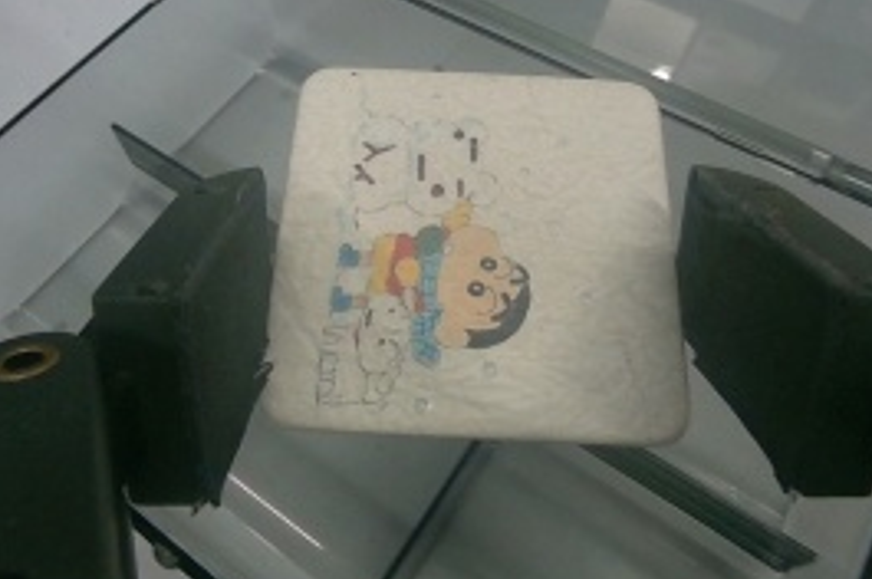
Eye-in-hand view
the white square coaster seen at x=475, y=317 to the lid seen at x=811, y=50 straight line (centimetres)	18
the white square coaster seen at x=475, y=317 depth (centimetres)	9
the white square coaster seen at x=475, y=317 width estimate (centimetres)	5
distance from camera to the lid seen at x=811, y=50 (centimetres)	21
